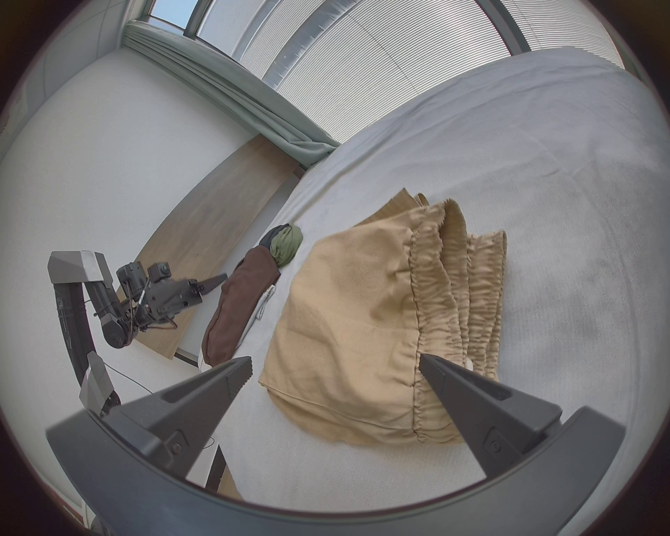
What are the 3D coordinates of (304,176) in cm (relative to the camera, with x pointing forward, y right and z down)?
(115.6, -21.0, -63.3)

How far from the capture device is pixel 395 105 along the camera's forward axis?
0.800 metres

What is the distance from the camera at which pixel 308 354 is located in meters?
0.150

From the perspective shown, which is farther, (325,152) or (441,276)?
(325,152)

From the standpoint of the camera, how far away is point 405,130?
419mm

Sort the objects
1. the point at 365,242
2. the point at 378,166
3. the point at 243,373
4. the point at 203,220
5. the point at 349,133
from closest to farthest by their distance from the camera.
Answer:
the point at 243,373, the point at 365,242, the point at 378,166, the point at 203,220, the point at 349,133

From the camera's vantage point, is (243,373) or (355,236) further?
(355,236)

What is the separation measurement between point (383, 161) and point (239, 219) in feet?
2.830

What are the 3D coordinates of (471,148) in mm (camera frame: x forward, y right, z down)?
(195, 201, -175)

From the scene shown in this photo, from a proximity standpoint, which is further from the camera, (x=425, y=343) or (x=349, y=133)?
(x=349, y=133)

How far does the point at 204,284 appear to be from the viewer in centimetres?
28.8

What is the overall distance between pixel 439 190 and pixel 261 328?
15.79 inches

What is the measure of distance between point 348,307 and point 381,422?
110 millimetres

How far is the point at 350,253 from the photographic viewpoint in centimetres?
23.4

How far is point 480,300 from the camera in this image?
3.95 inches

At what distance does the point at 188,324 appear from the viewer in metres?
0.691

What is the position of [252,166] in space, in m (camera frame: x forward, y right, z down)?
(1.030, -0.539, -0.665)

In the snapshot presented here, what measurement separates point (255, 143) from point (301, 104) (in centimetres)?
41.5

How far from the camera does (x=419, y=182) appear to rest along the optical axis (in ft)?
0.800

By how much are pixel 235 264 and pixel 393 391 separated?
3.304 feet

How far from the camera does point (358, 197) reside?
0.365m

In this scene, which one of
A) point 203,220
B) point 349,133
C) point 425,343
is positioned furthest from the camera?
point 349,133

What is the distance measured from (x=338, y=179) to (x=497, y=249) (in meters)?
0.523
